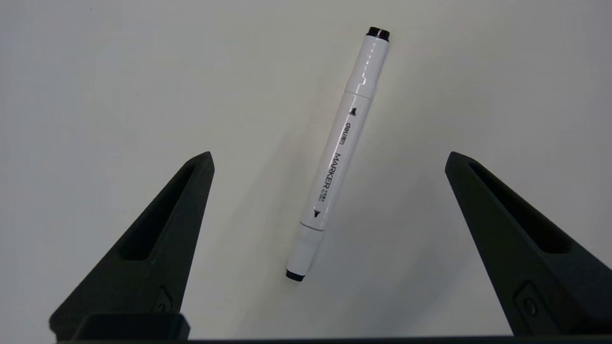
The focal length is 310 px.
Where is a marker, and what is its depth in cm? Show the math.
Pixel: (360, 89)
Endpoints: (294, 279), (380, 29)
Size in the image = sqrt((380 - 294)^2 + (279 - 29)^2) = 264 px
True size ≈ 15.3 cm
Distance = focal length * true size / size in the image = 310 * 15.3 / 264 = 18.0 cm
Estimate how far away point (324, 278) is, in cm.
19.8
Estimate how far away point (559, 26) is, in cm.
15.8
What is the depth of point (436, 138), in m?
0.175
